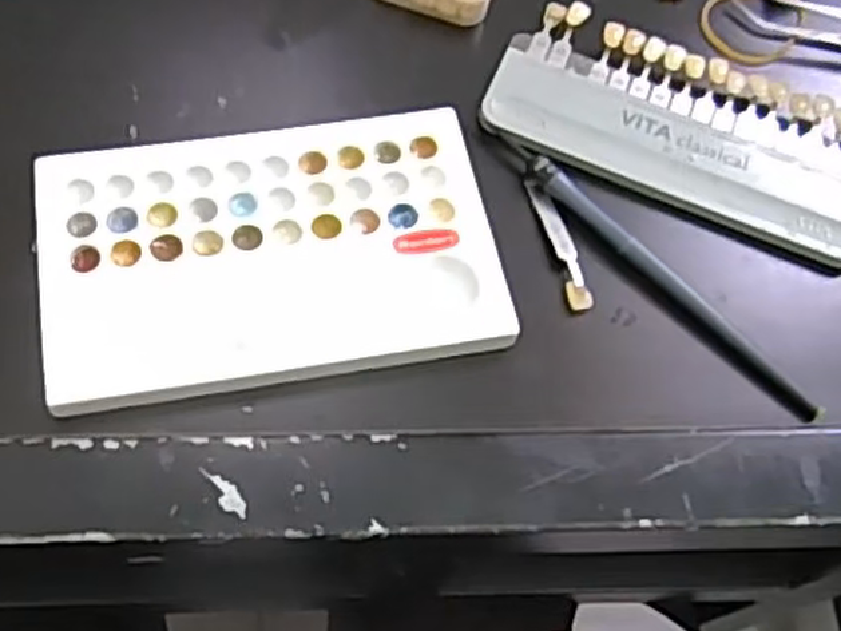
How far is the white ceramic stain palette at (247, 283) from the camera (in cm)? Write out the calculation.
Opposite edges: (38, 292), (490, 221)
True span across the line of sight ≈ 15.8 cm
Apparent span = √((490 - 38)² + (292 - 221)²) = 458 px
Focal length ≈ 960 px
Depth = focal length × true span / apparent span = 960 × 15.8 / 458 = 33.1 cm
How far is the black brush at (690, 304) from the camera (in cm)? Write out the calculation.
Opposite edges: (526, 158), (818, 419)
True span across the line of sight ≈ 13.6 cm
Apparent span = √((818 - 526)² + (419 - 158)²) = 392 px
Depth = focal length × true span / apparent span = 960 × 13.6 / 392 = 33.3 cm
